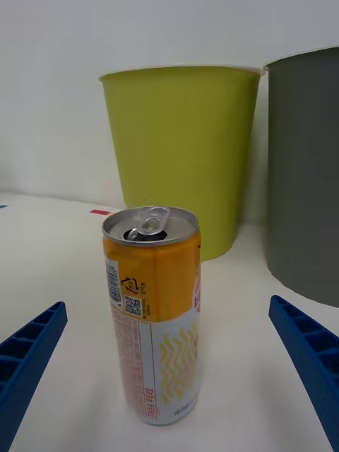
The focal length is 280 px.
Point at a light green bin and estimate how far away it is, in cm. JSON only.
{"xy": [194, 138], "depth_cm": 29.8}
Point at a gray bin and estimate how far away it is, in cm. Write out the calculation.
Position in the image: (303, 209)
Edge pixels: (302, 54), (302, 294)
Span in the image = 294 - 54 = 240 px
Actual span ≈ 22.9 cm
Depth = focal length * actual span / span in the image = 280 * 22.9 / 240 = 26.7 cm
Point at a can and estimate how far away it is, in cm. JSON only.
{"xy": [153, 269], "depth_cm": 13.1}
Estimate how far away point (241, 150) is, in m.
0.33
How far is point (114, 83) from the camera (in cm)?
30.0
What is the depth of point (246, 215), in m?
0.49
